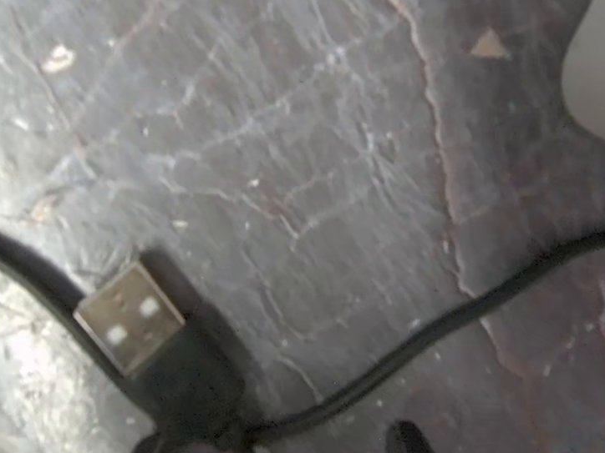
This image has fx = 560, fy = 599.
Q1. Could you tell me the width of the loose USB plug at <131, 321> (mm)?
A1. 15 millimeters

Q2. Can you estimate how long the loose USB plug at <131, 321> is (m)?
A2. 0.032 meters

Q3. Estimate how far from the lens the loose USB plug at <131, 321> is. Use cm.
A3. 9.3 centimeters

